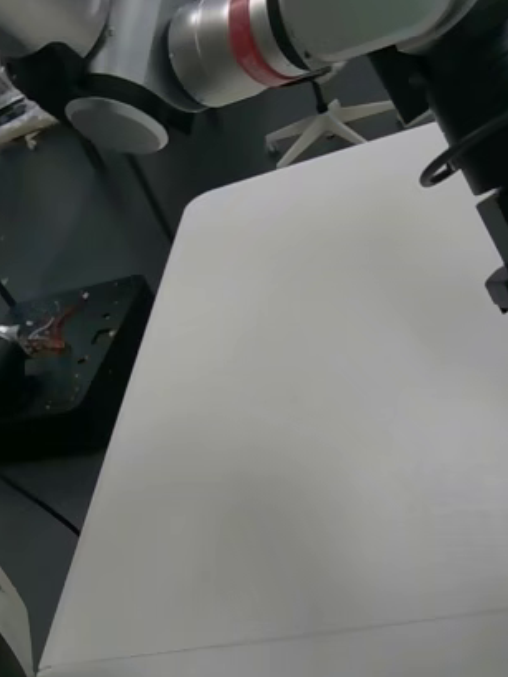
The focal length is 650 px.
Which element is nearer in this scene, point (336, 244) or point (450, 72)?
point (450, 72)

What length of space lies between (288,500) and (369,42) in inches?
14.87

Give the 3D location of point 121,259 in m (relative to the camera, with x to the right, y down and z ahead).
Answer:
(-0.567, -0.334, 2.900)

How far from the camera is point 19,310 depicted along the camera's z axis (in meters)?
2.431

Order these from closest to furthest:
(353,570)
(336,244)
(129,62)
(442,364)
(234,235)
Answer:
1. (129,62)
2. (353,570)
3. (442,364)
4. (336,244)
5. (234,235)

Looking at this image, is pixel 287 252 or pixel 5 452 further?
pixel 5 452

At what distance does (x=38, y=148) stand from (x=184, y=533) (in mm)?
4707

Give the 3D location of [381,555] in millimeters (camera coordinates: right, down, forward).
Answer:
(102, 174, 501)

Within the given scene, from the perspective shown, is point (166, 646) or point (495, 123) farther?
point (166, 646)

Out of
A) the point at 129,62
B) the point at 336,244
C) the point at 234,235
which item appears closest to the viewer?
the point at 129,62

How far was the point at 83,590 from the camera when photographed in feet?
1.924

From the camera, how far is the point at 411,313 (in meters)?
0.730

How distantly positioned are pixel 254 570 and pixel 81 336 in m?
1.674

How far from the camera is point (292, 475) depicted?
1.981ft

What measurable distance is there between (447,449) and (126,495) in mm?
326

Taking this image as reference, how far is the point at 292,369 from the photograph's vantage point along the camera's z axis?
72.9 centimetres

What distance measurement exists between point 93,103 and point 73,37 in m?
0.039

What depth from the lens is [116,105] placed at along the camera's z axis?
0.448m

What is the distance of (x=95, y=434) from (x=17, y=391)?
0.282 meters

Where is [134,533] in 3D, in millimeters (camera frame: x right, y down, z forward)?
(-115, 189, 618)

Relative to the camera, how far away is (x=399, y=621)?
45.2 cm

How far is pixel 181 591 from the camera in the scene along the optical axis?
0.545 m

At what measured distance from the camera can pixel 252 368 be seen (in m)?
0.759
